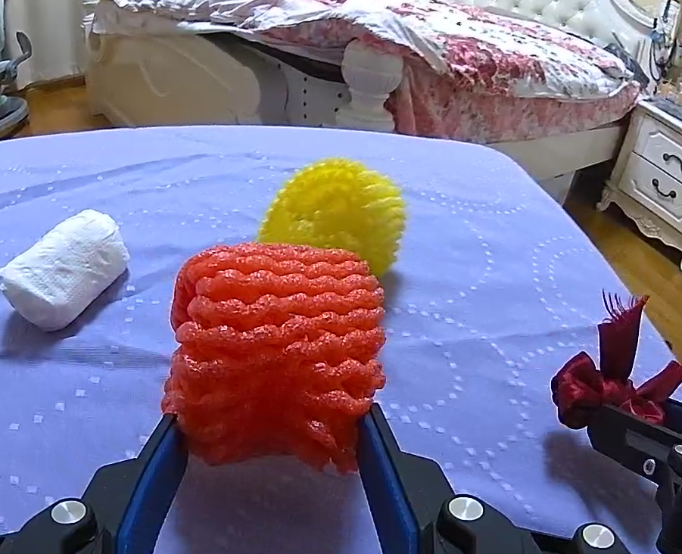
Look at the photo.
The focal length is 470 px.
What is the distance between the camera and the spot at pixel (641,456), in cm? Number only. 12.6
What is the distance between the camera and the spot at pixel (288,229), in cm? Number only. 19.3
What is the distance between the camera and the spot at pixel (203,396), in cm? Number only. 10.2
What is the distance between the camera and the spot at pixel (654,197), in cm? Number only. 164.7
